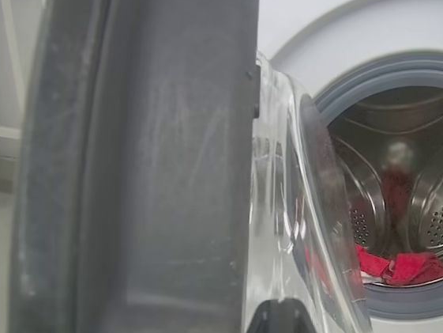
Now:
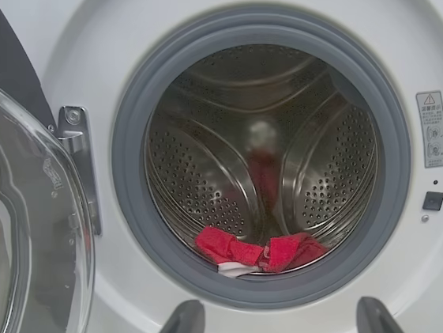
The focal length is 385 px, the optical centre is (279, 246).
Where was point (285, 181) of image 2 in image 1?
[415, 199]
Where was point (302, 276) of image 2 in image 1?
[425, 292]
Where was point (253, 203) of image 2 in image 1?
[380, 217]
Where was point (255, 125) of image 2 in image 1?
[394, 145]
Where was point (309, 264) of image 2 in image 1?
[433, 282]
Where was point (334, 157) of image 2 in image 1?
out of view
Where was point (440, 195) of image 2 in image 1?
out of view
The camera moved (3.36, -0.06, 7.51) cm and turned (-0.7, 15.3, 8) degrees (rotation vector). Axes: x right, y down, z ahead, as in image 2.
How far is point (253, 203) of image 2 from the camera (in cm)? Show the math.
Same point in image 1: (380, 217)
Lens distortion: small
Corrected for the turn = (380, 217) rotated by (0.7, -15.3, -8) degrees = (270, 207)
Disparity in x = 270 - 253 = 17 px
Pixels from centre = 270 - 279 = -9 px
Depth = (focal length * move right - pixels from centre * move ahead) / disparity = (385 * 3.36 - (-9) * 7.51) / 17 = (1293.6 - (-67.59)) / 17 = 1361.19 / 17 = 80.1 cm
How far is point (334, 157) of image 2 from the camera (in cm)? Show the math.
Same point in image 1: out of view, so can't triangulate
Depth by eye ~ 74.2 cm
